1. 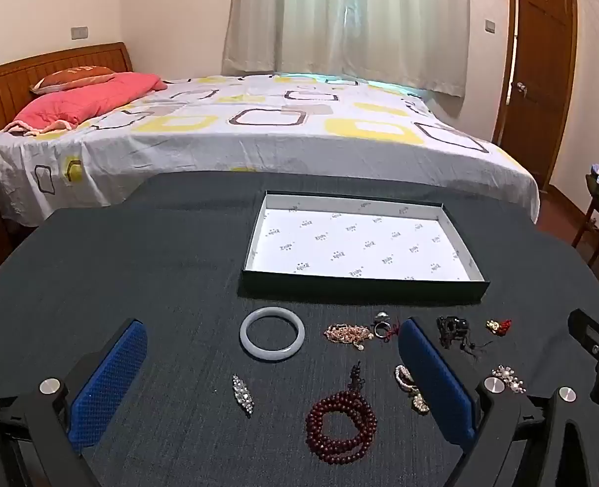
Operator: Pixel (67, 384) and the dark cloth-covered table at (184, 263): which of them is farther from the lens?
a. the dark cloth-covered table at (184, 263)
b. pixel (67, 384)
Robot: a
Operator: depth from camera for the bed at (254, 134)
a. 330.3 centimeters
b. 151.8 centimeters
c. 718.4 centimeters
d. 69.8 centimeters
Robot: d
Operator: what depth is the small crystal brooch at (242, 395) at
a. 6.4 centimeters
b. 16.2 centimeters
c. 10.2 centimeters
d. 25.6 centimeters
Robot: d
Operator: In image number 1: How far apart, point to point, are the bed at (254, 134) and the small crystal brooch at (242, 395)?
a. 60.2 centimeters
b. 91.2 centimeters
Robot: a
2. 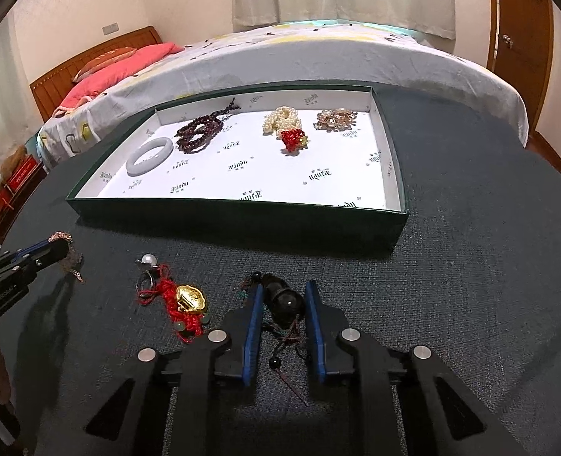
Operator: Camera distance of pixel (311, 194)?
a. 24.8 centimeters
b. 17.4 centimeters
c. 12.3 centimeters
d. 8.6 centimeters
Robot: b
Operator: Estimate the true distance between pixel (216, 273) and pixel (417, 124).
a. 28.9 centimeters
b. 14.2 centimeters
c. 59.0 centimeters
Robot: a
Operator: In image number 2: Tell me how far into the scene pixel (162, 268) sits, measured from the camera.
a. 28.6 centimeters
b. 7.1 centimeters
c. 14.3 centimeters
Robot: c
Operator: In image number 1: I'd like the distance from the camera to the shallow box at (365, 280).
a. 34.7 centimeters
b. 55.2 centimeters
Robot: a
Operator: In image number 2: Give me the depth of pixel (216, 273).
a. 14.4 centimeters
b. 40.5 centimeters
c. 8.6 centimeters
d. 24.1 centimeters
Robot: a
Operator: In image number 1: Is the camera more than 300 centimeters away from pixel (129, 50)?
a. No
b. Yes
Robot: a
